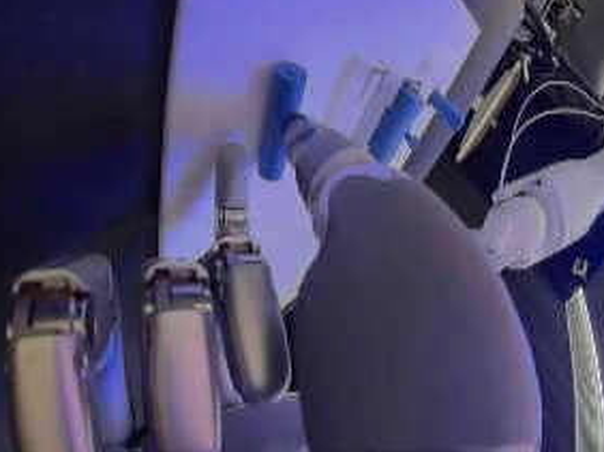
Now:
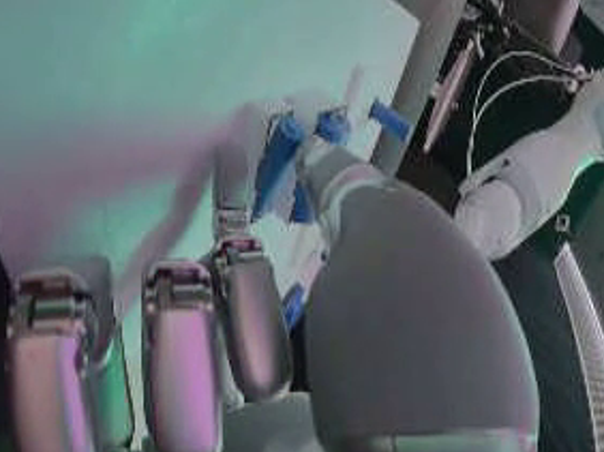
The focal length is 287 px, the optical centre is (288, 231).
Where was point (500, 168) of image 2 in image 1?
[532, 185]
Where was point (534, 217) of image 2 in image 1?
[557, 238]
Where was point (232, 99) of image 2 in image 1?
[346, 46]
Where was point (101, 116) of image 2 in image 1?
[269, 19]
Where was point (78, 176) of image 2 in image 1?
[239, 59]
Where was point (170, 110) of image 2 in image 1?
[309, 36]
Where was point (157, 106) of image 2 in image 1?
[303, 29]
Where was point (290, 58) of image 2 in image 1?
[388, 29]
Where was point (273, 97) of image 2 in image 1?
[370, 56]
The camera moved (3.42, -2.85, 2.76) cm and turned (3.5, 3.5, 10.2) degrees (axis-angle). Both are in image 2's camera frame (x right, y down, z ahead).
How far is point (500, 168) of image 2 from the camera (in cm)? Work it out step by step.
Same point in image 1: (532, 185)
Lens distortion: too large to triangulate
Depth by eye ≈ 35.8 cm
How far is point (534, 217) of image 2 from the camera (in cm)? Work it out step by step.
Same point in image 1: (557, 238)
Lens distortion: too large to triangulate
Depth by eye ≈ 32.7 cm
